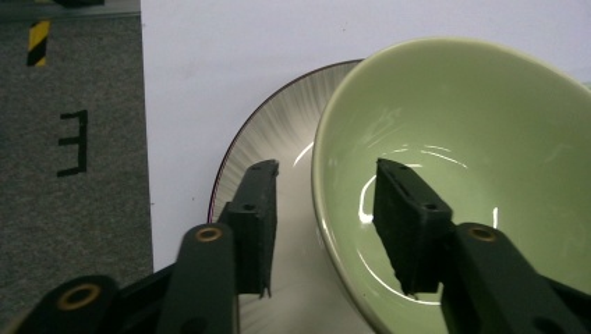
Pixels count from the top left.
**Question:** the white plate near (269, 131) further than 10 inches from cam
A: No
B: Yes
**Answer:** A

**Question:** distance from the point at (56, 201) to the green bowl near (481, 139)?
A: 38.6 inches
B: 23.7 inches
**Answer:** A

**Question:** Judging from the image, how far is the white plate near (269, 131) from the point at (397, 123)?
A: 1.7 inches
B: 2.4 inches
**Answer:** B

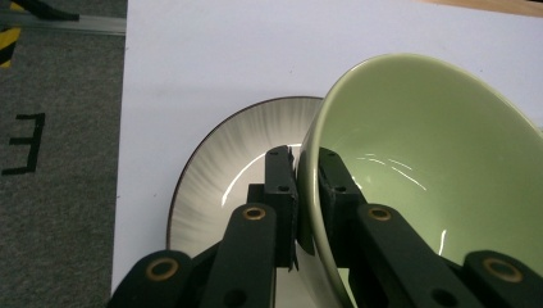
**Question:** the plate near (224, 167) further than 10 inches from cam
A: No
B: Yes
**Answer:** A

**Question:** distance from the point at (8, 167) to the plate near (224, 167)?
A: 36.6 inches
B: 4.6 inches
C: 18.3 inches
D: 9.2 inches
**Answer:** A

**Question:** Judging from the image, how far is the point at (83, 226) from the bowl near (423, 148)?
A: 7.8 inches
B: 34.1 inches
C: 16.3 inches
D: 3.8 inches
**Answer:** B

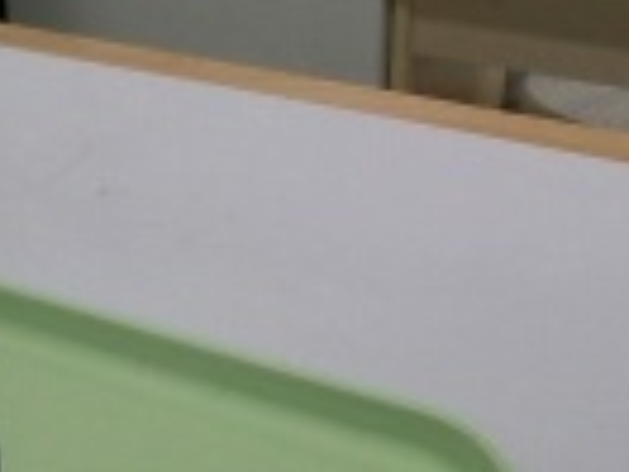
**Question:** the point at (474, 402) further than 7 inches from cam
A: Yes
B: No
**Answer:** A

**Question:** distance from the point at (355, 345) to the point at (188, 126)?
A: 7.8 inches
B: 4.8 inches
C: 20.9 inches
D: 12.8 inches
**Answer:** A

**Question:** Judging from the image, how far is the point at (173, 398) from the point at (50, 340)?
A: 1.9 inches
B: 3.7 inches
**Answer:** A

